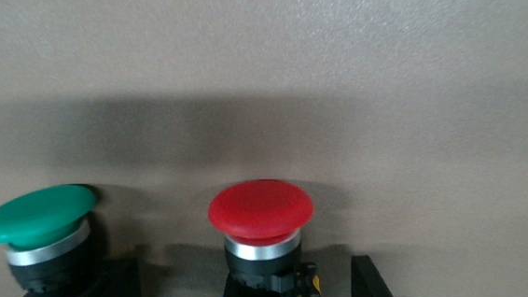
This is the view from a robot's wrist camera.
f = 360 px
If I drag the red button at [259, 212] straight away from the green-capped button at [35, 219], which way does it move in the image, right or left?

right

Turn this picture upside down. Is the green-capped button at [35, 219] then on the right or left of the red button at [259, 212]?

right

